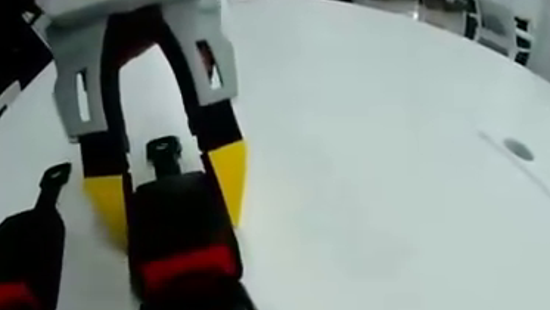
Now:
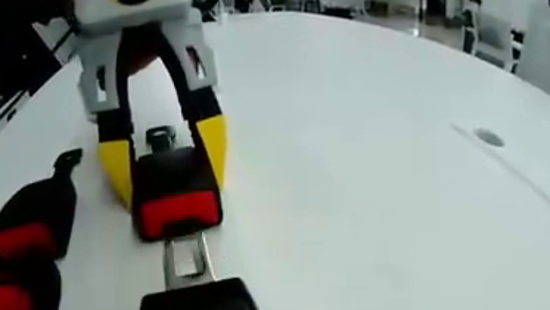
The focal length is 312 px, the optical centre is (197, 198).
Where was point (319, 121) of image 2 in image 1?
[341, 128]
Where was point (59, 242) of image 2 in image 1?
[45, 301]
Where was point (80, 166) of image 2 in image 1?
[68, 187]
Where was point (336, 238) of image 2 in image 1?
[373, 291]
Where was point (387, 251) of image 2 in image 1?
[427, 306]
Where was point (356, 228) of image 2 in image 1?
[393, 276]
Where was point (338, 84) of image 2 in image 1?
[355, 80]
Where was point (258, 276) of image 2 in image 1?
out of view
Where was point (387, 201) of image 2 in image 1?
[425, 237]
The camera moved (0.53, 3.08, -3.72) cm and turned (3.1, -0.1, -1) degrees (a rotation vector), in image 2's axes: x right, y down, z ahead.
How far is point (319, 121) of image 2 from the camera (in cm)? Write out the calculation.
Match in image 1: (341, 128)
Lens distortion: too large to triangulate
Estimated depth ~ 28.4 cm
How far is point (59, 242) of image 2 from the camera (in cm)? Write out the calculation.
Match in image 1: (45, 301)
Lens distortion: too large to triangulate
Estimated depth ~ 17.5 cm
